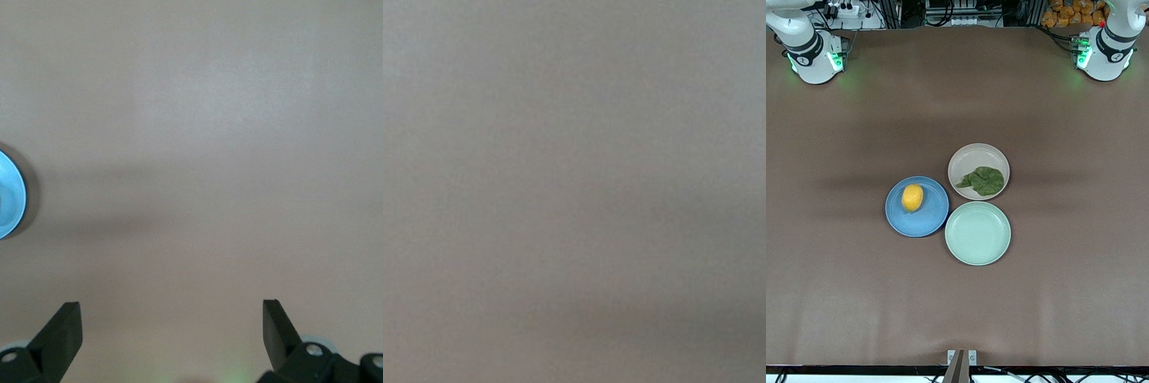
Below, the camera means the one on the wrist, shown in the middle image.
The distance from the camera to the point at <734, 31> is 61.0 centimetres.
The distance between the camera and the point at <688, 8> comes out to 60.4 centimetres.
Seen from the camera, the point at <688, 371> lies at a depth of 64.3 centimetres.
Looking through the camera, the point at <748, 108> is about 62.0 centimetres away.
The point at <553, 238> lies at a distance from the point at <748, 108> of about 19.4 centimetres.
The point at <693, 84> is at a depth of 61.2 centimetres.
